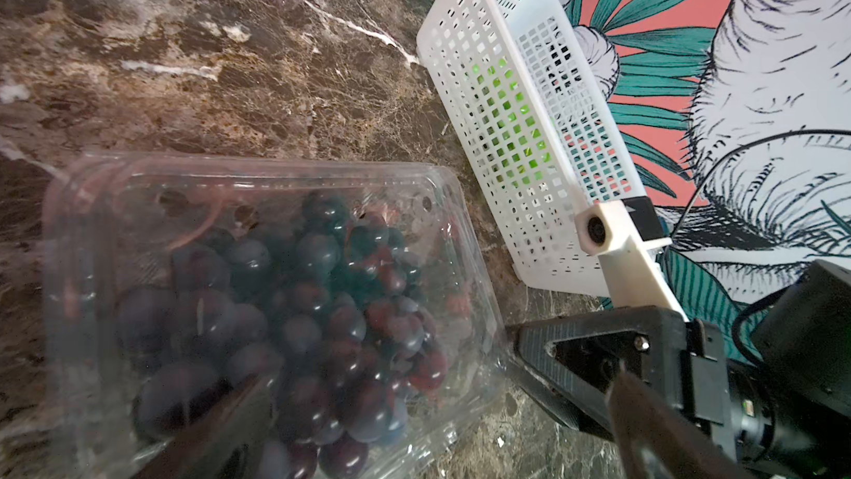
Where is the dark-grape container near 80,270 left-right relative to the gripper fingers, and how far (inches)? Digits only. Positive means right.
-5.4

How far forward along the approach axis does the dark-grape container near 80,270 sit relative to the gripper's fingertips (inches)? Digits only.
1.8

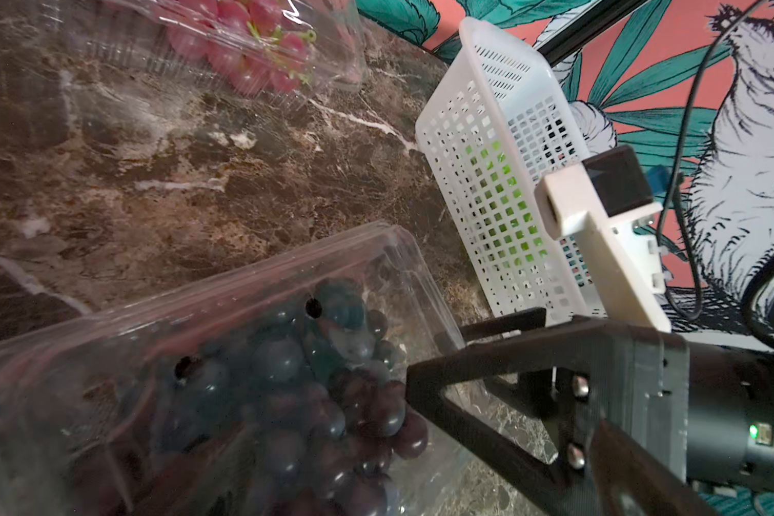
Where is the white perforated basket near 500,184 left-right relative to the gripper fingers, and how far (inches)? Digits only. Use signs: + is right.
2.9

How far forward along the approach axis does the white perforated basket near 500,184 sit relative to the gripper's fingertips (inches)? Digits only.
9.2

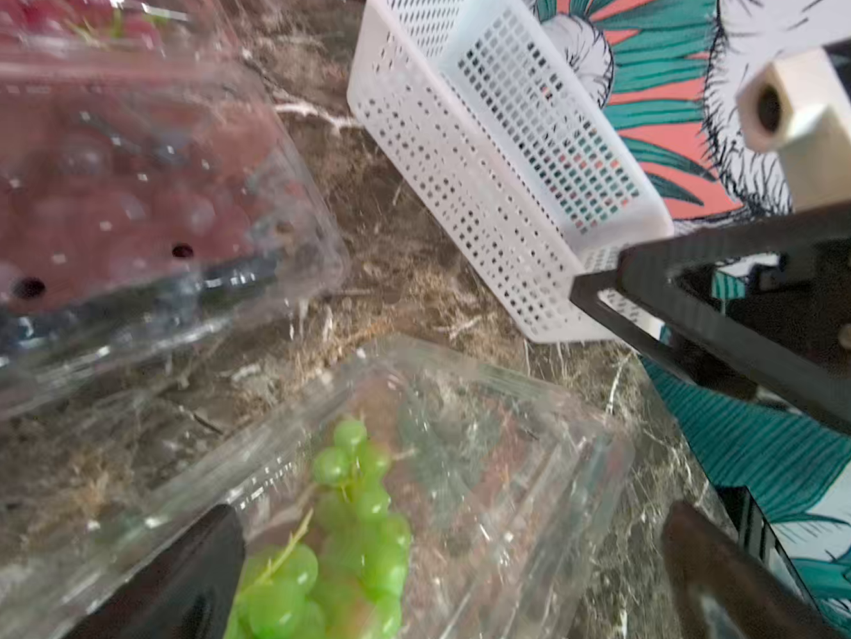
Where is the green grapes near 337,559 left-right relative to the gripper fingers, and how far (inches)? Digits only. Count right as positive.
-2.0

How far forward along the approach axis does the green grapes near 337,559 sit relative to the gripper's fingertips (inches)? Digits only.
2.4

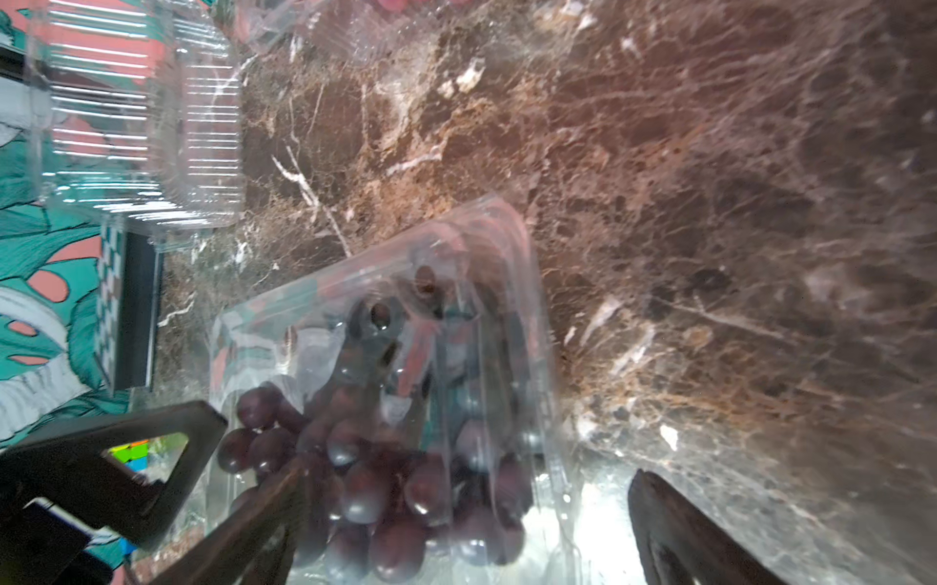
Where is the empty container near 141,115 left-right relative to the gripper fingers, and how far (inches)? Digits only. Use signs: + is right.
-8.0

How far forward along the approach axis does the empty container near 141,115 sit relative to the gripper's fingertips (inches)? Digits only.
6.6

